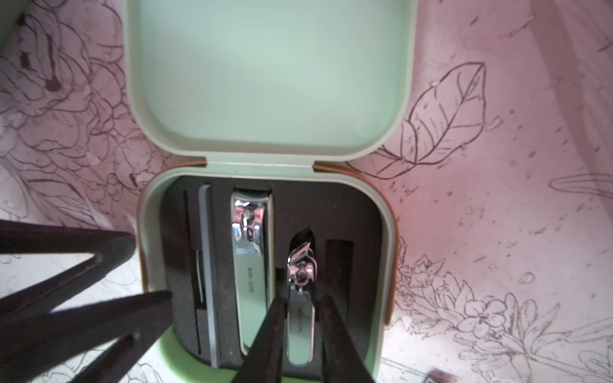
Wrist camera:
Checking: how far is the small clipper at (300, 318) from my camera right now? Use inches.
The small clipper at (300, 318) sits about 4.1 in away.
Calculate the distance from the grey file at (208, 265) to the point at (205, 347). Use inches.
1.8 in or so.
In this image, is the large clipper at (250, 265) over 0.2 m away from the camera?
no
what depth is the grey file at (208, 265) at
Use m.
About 0.100 m from the camera.
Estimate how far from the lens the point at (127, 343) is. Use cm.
Roughly 7.7 cm.
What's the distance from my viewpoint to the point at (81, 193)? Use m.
Close to 0.115 m.
